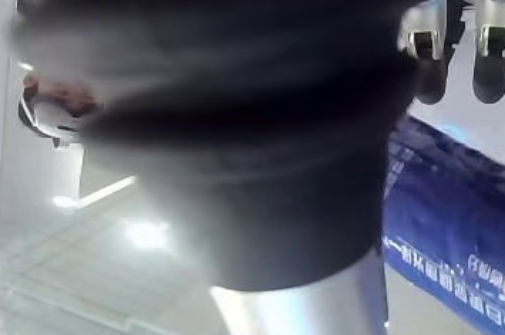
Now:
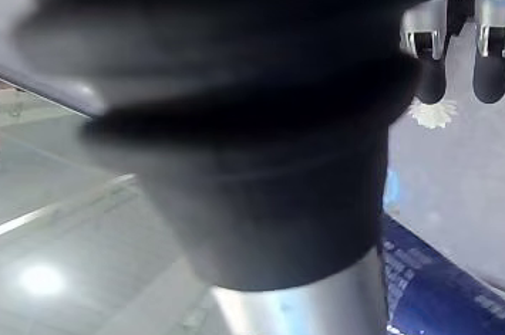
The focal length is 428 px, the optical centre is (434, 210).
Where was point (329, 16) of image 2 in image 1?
on the gripper
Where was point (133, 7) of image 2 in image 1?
on the gripper
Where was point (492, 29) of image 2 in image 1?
on the gripper
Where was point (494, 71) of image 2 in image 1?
on the gripper
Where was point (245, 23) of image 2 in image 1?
on the gripper
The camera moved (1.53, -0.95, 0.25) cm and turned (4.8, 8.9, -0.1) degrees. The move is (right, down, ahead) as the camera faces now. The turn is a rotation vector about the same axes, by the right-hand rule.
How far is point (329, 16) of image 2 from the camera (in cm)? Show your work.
Match in image 1: it moves with the camera, so can't triangulate
Estimated depth ≈ 4.8 cm
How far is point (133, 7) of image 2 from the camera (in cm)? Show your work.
Match in image 1: it moves with the camera, so can't triangulate
Estimated depth ≈ 4.2 cm
